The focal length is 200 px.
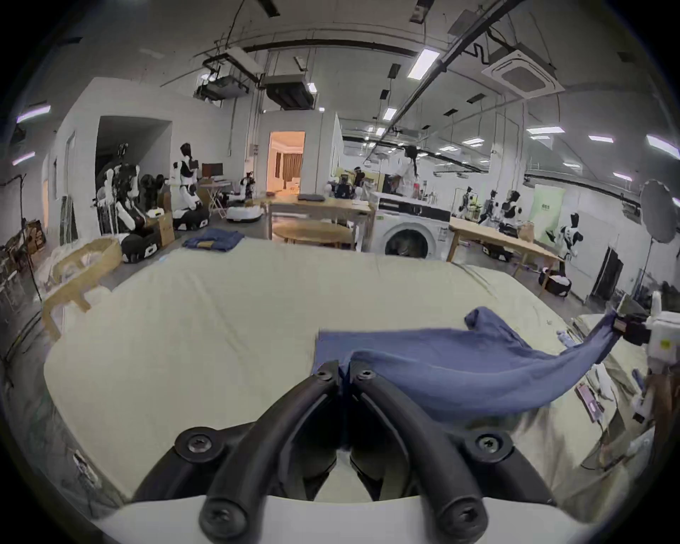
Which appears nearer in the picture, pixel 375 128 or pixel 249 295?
pixel 249 295

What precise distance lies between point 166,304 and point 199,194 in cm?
440.3

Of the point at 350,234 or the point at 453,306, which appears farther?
the point at 350,234

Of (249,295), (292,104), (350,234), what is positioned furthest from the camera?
(292,104)

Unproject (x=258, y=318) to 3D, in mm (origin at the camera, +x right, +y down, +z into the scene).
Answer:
(-206, 115, 474)

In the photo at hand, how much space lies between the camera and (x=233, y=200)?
130.37 inches

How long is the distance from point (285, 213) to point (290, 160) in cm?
554.9

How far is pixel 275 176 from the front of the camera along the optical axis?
6.144 meters

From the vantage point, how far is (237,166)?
481.9 cm

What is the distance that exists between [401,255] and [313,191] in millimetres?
5106

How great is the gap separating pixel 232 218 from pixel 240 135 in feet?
10.293

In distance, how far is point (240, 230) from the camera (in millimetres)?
3156

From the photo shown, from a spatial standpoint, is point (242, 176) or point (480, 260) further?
point (242, 176)

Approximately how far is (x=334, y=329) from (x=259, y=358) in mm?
193

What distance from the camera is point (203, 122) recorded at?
3.428 metres

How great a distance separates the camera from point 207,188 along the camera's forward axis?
3.532 m

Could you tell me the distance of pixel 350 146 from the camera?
7207 mm

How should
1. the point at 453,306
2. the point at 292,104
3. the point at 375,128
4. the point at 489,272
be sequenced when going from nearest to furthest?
the point at 453,306
the point at 489,272
the point at 292,104
the point at 375,128

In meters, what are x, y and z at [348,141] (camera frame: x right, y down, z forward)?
(0.327, -5.350, 7.104)

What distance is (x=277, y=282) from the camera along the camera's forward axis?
25.64 inches

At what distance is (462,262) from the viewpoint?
3.092 meters

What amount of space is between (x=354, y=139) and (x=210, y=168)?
564.7 centimetres

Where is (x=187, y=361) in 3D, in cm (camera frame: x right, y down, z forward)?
(-31.1, 18.3, 30.9)
